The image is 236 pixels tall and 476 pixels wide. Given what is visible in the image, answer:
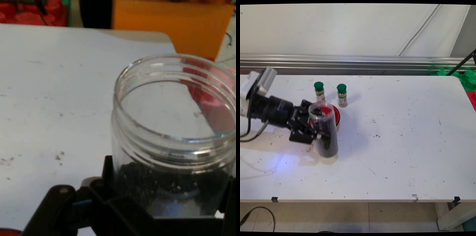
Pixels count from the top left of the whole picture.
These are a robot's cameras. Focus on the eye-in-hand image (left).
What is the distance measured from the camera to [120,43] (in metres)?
0.691

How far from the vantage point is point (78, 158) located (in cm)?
42.2

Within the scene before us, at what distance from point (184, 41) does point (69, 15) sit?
1.643 feet

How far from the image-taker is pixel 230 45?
1958 mm

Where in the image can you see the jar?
[181, 128]

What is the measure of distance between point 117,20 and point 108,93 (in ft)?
0.994

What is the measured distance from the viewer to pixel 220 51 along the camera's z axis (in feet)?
6.226

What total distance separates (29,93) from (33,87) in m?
0.017

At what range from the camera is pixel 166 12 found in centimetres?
75.6

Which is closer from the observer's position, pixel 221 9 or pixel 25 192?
pixel 25 192

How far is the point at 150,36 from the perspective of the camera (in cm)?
72.8

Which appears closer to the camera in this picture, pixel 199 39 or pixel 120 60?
pixel 120 60

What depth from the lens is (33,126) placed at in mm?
462

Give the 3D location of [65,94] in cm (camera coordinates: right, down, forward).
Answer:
(-9.3, -4.2, 53.0)

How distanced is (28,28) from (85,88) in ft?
0.898

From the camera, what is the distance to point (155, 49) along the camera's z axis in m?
0.683

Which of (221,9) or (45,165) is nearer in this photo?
(45,165)

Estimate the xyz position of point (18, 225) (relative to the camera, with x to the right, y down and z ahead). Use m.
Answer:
(-0.115, 0.124, 0.340)
